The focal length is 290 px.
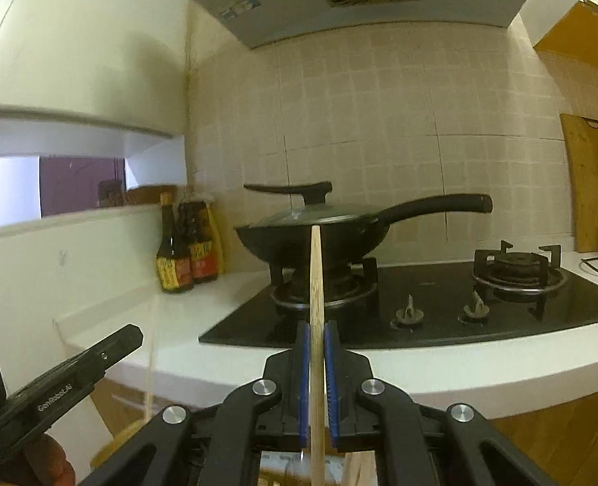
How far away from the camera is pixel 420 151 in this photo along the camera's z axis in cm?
75.1

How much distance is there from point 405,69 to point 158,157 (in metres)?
0.911

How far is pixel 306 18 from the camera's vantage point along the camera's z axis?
694 mm

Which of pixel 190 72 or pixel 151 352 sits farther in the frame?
pixel 190 72

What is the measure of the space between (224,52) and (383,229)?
2.933 ft

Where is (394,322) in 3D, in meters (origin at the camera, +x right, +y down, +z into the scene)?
(0.138, 0.114, 0.391)

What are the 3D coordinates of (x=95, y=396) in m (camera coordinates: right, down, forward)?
(-0.463, 0.327, 0.452)

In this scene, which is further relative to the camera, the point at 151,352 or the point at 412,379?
the point at 151,352

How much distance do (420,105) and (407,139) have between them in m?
0.119

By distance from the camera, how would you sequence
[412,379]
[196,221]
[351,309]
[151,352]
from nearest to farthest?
[412,379] < [151,352] < [351,309] < [196,221]

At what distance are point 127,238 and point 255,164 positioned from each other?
0.457 m

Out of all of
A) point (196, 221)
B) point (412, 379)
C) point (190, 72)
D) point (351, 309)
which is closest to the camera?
point (412, 379)

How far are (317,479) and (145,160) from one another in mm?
1176

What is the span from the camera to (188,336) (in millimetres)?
448

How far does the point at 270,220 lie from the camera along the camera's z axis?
504 mm

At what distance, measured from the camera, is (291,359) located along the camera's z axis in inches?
3.60

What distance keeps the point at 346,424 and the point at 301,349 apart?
3.5 cm

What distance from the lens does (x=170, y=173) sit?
96.3 cm

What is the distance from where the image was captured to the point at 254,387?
0.076 m

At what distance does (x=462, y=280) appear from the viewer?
526mm

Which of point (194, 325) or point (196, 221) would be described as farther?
point (196, 221)

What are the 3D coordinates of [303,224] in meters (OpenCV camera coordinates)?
(0.006, -0.028, 0.438)

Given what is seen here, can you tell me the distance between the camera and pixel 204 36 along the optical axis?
881 mm
